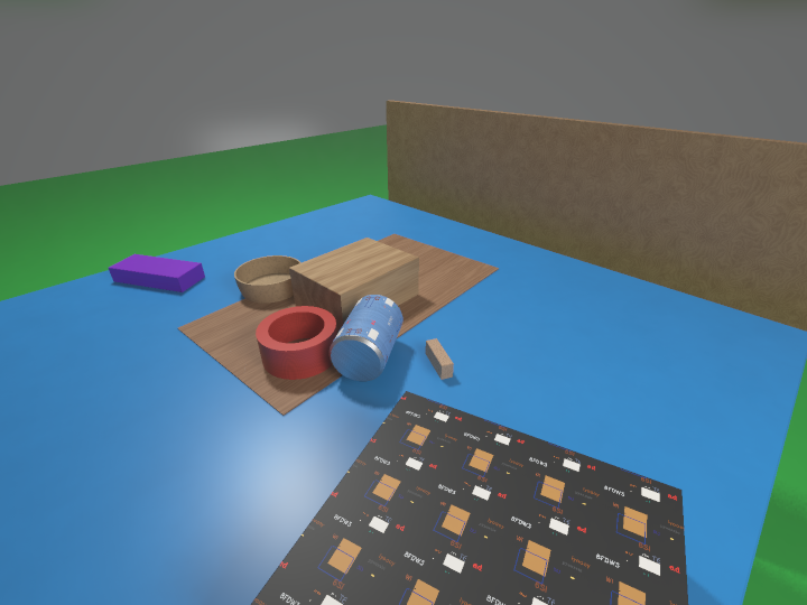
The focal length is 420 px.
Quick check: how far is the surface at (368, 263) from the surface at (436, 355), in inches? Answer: 8.2
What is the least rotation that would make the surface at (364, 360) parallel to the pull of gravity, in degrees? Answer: 0
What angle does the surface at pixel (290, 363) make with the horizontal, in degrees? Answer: 90
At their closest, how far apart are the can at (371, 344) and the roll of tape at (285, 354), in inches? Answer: 0.3
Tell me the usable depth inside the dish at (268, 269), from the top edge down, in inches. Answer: 1.3
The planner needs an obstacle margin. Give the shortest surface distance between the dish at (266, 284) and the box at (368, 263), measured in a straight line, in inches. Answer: 1.0
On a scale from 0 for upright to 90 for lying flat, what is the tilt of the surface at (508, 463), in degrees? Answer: 90
